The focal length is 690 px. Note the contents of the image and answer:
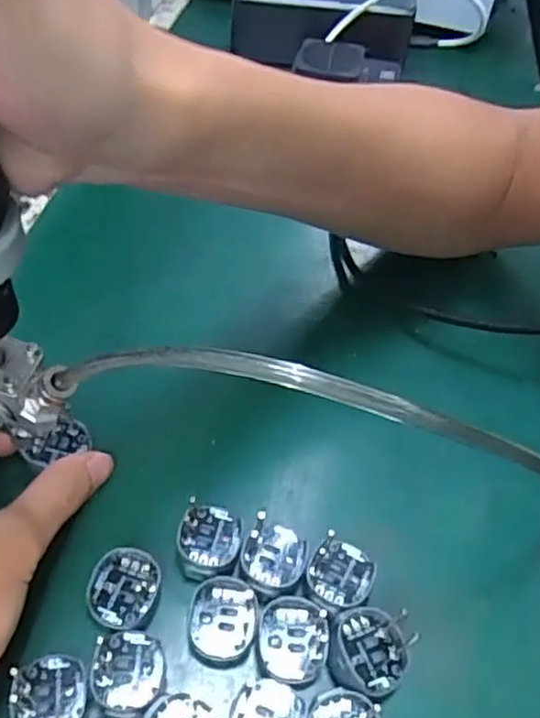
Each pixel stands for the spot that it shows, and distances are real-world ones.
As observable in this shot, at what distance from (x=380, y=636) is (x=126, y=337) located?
0.188 m

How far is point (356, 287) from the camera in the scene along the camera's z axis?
1.243ft

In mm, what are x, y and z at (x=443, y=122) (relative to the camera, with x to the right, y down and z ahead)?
(72, -99, 288)

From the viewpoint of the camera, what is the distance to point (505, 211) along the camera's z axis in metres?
0.313

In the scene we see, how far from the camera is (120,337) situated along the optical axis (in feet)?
1.144

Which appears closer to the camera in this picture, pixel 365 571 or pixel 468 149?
pixel 365 571

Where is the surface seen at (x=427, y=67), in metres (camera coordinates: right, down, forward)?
(0.120, -0.223, 0.525)

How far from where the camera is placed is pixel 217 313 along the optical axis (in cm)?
36.9

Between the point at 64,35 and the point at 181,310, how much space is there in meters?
0.240

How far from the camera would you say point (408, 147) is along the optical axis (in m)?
0.264

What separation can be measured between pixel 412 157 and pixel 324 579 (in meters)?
0.165

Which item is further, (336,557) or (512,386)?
(512,386)

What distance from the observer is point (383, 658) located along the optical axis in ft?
0.803

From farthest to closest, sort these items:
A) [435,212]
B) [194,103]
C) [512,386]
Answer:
[512,386]
[435,212]
[194,103]

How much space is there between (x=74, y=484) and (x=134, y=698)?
8.0cm

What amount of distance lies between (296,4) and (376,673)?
42.7 cm

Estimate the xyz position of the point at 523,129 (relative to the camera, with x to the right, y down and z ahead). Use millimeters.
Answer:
(117, -106, 321)

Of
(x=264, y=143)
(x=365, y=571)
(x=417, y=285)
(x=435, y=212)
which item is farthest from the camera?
(x=417, y=285)

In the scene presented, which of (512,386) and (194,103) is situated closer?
(194,103)

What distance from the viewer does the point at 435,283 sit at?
1.235 ft

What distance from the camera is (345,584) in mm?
261

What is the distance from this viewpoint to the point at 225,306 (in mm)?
370
